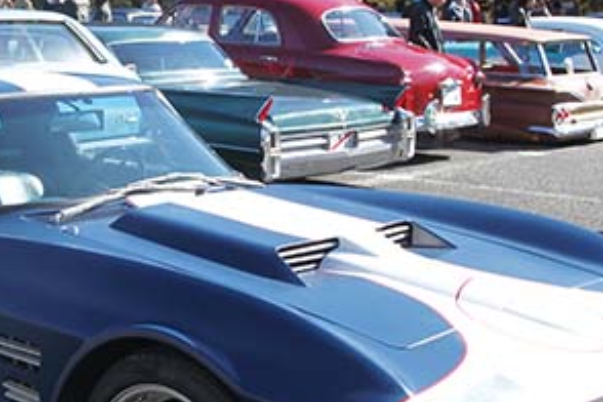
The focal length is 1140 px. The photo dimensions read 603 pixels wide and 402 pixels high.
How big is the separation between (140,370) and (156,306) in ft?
0.54

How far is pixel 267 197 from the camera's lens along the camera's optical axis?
13.0 ft

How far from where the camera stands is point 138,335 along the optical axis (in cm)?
284

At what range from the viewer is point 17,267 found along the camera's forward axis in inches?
127

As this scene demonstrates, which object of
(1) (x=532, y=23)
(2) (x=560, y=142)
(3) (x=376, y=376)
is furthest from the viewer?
(1) (x=532, y=23)

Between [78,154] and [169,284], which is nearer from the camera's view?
[169,284]

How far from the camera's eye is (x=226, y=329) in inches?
108

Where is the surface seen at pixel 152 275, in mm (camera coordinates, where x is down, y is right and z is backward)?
(196, -390, -2972)

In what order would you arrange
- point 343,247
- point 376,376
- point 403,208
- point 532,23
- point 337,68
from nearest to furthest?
point 376,376 < point 343,247 < point 403,208 < point 337,68 < point 532,23

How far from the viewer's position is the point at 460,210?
4201 millimetres

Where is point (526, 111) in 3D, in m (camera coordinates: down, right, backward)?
(-0.99, 2.49, -13.19)

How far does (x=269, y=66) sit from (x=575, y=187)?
131 inches

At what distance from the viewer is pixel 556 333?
308 cm

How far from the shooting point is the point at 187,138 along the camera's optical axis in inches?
173

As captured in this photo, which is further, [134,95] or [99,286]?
[134,95]

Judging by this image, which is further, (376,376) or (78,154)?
(78,154)

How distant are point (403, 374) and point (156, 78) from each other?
7.61 metres

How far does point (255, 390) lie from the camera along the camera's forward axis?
264 centimetres

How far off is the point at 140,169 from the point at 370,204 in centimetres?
84

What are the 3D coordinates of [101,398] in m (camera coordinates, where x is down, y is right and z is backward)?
(0.52, -0.52, -2.93)

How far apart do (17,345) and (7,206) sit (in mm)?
612

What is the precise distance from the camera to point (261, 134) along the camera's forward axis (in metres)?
8.71

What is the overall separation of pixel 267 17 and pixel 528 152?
10.6 feet
